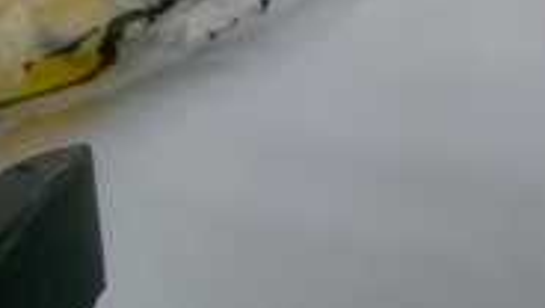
**Does the gap between the lens and pixel 69,28 exceed 100 mm? Write 1 for yes and 0 for no.**
1

**How far away from the viewer does pixel 164,265 sit in mm?**
167

**the camera and pixel 202,250 less than 80 mm apart? Write 1 for yes and 0 for no.**
0

**Please compute the straight-line distance between pixel 69,28 and pixel 510,214. Give it in mm.**
134

**For this image, determine the depth of pixel 194,282. Give it in mm.**
162

**Camera-to-pixel 419,256 range in mm?**
155

